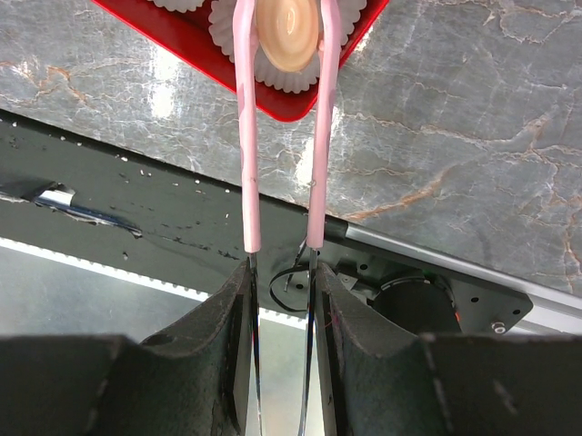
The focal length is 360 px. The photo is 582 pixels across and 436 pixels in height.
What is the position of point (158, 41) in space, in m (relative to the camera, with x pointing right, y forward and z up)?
(-0.056, 0.151, 0.076)

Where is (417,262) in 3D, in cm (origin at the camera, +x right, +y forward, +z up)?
(10.1, 27.9, -3.5)

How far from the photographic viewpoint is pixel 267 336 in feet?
1.176

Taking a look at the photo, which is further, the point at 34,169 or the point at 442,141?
the point at 34,169

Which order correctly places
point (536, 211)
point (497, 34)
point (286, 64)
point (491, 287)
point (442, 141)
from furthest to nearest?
point (491, 287)
point (536, 211)
point (442, 141)
point (497, 34)
point (286, 64)

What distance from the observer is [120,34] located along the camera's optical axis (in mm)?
206

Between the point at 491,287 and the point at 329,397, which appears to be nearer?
the point at 329,397

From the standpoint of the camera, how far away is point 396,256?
11.03 inches

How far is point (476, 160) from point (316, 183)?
0.154 m

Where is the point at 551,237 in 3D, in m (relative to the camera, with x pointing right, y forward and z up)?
(0.196, 0.263, -0.014)

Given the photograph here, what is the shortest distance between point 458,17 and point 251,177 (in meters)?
0.150

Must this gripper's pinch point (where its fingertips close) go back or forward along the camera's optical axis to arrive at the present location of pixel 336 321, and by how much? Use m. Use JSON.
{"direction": "back", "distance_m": 0.064}

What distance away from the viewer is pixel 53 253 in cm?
31.1

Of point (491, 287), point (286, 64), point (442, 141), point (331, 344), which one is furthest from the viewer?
point (491, 287)

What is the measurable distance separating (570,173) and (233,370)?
261mm

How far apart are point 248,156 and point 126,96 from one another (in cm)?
14.7

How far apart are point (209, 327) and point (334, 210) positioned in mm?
194

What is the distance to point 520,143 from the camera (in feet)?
0.735

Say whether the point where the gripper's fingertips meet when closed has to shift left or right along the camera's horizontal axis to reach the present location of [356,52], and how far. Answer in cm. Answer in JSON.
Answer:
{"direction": "right", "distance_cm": 4.0}

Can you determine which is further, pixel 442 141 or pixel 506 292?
pixel 506 292

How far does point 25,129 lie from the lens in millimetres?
246

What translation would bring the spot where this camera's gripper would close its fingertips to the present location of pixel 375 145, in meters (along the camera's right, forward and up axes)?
(0.058, 0.084, 0.069)

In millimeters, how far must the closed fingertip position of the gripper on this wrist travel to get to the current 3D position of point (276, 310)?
193

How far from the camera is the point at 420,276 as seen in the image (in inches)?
10.77

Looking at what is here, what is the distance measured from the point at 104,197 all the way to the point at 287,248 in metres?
0.149

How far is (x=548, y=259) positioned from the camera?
0.904 feet

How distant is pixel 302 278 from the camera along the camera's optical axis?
0.989 ft
